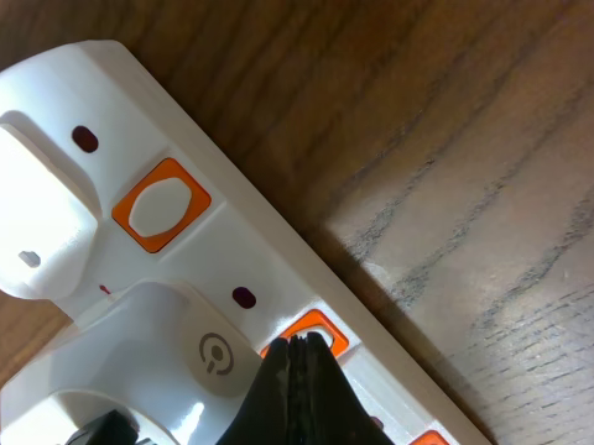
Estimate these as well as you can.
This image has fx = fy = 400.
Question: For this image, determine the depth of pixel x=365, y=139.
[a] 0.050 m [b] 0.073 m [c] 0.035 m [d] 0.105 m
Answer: [d] 0.105 m

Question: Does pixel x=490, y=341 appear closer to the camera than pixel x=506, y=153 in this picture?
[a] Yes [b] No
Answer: [b] No

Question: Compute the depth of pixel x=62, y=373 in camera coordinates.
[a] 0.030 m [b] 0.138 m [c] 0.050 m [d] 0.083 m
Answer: [d] 0.083 m

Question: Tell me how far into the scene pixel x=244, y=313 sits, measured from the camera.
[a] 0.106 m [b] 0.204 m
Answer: [a] 0.106 m

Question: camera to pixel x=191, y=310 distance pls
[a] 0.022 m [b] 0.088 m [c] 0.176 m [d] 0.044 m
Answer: [b] 0.088 m

